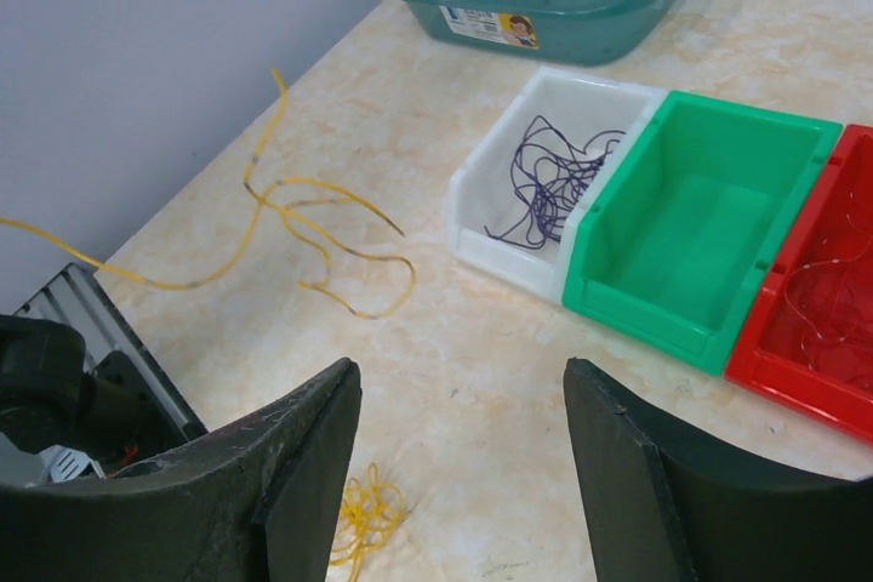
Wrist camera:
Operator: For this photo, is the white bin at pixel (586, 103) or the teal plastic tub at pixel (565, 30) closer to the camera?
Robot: white bin
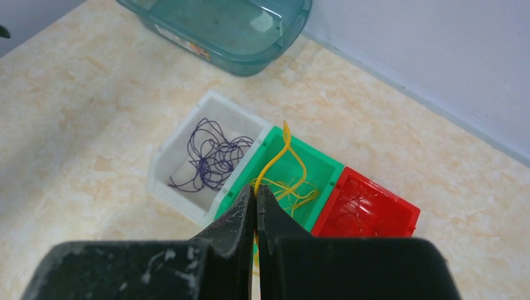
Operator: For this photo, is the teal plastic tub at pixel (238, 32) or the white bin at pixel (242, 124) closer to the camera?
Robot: white bin
